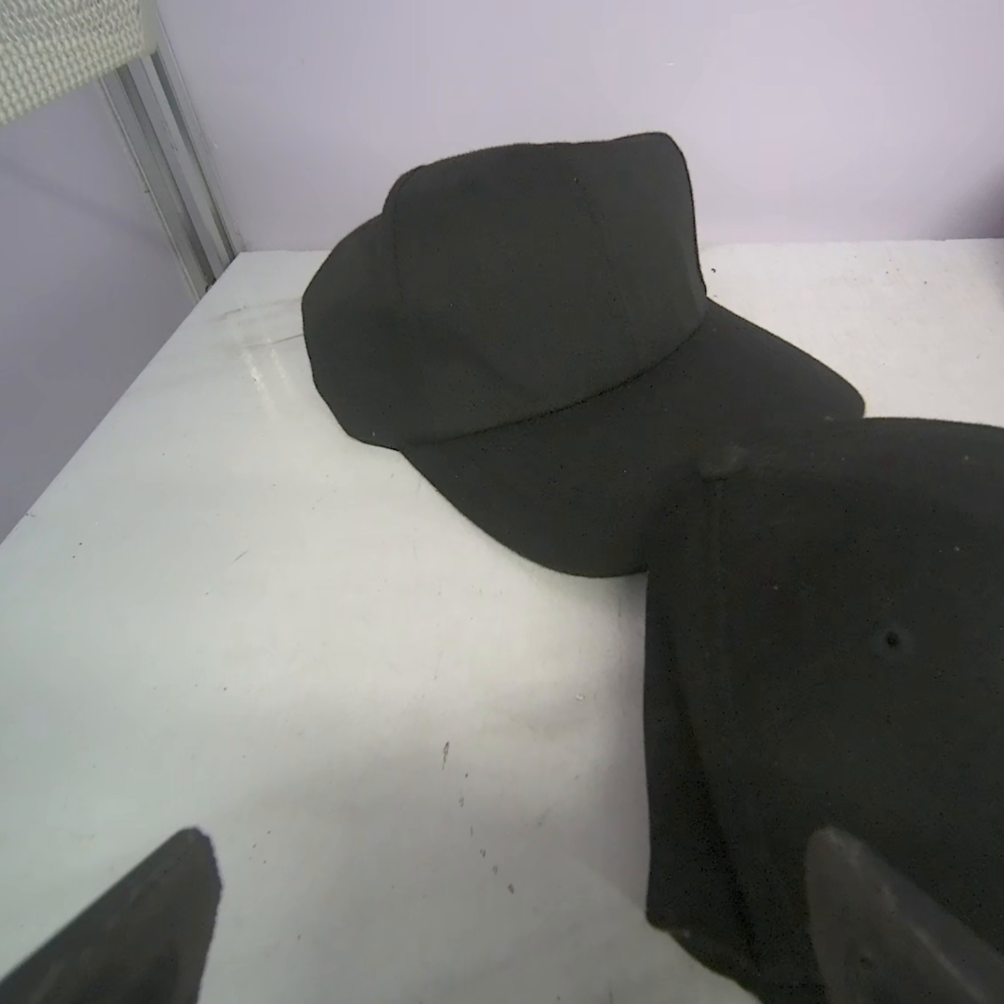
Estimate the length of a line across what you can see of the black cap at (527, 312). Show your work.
Actual size ≈ 16.1 cm
Edges: (422, 167), (661, 494)
Size in the image = √((661 - 422)² + (494 - 167)²) = 405 px
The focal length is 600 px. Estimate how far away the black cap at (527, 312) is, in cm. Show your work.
Depth = focal length · actual size / size in the image = 600 · 16.1 / 405 = 23.9 cm
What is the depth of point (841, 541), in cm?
15.8
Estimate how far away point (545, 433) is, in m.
0.24
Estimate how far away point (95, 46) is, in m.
0.18
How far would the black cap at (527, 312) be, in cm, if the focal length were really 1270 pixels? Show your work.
Depth = focal length · actual size / size in the image = 1270 · 16.1 / 405 = 50.5 cm
